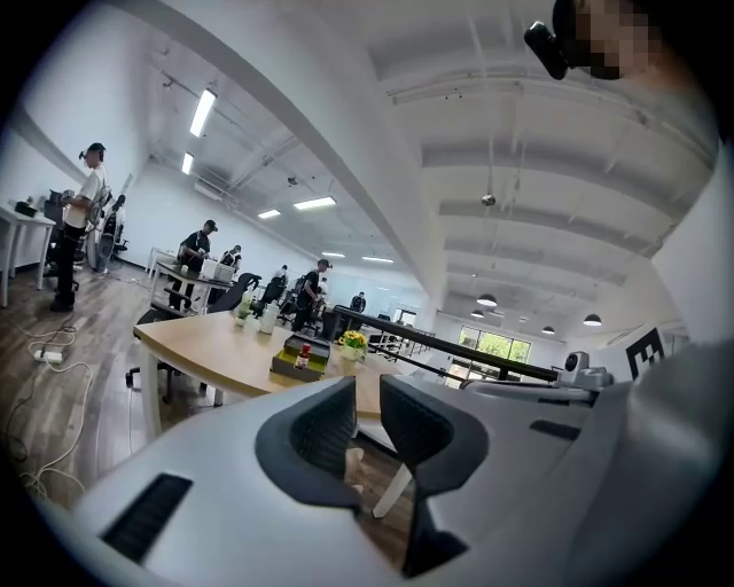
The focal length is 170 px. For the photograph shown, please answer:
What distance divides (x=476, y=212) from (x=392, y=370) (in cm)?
369.4

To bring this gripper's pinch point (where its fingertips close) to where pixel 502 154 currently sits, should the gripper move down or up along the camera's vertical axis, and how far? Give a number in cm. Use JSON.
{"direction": "up", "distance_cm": 200.2}

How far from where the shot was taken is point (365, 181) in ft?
5.00

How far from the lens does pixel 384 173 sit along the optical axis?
5.725 feet

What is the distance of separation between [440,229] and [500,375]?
4.05 m

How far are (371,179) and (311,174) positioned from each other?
2.80 metres

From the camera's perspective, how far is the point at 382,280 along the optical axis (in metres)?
5.88

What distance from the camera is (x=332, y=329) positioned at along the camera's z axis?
1819mm

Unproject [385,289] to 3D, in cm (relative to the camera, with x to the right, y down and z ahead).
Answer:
(58.1, -11.8, 573.1)

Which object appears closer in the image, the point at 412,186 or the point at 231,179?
the point at 412,186

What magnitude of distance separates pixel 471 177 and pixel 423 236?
55.44 inches

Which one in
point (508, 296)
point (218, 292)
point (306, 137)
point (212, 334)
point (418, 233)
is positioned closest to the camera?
point (212, 334)

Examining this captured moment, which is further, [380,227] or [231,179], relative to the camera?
[231,179]

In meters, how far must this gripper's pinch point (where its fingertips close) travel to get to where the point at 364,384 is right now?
0.68

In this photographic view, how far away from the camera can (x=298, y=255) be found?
6241mm

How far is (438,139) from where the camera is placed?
1.92 metres

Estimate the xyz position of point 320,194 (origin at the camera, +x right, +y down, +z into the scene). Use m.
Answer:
(-1.269, -2.623, 4.142)

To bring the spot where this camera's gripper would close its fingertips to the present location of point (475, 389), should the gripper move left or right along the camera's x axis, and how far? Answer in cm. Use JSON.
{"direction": "right", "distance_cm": 6.9}

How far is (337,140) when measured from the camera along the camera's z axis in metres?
1.12

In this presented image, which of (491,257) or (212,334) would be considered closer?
(212,334)

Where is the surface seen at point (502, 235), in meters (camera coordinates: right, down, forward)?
(3.319, -1.423, 3.537)

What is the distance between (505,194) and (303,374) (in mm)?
3930

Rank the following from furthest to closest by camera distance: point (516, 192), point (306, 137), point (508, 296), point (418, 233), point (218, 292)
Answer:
1. point (508, 296)
2. point (218, 292)
3. point (418, 233)
4. point (516, 192)
5. point (306, 137)

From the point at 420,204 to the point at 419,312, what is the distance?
11.380 feet

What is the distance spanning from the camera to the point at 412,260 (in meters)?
3.04

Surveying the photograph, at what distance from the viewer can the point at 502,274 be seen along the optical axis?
4.76 m

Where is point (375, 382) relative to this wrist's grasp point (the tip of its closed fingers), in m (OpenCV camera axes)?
(0.025, 0.365, 0.646)
